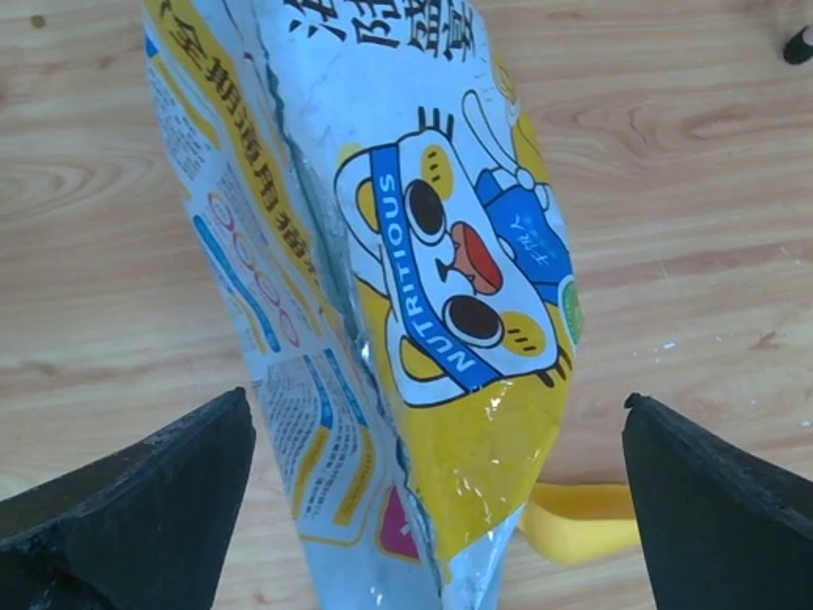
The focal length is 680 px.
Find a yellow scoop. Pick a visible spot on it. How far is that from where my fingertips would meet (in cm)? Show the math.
Where the fingertips would meet: pixel (437, 405), depth ~ 14.9 cm
Yellow scoop: pixel (576, 523), depth ~ 41.4 cm
Forward = object depth - fingertip depth = 41.4 - 14.9 = 26.5 cm
Right of the fingertips ~ 8.3 cm
Down from the fingertips ~ 10.3 cm
Straight-line distance = sqrt(forward**2 + right**2 + down**2) = sqrt(26.5**2 + 8.3**2 + 10.3**2) = 29.6 cm
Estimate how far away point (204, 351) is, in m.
0.42
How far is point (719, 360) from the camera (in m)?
0.48
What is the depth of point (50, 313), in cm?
41.0
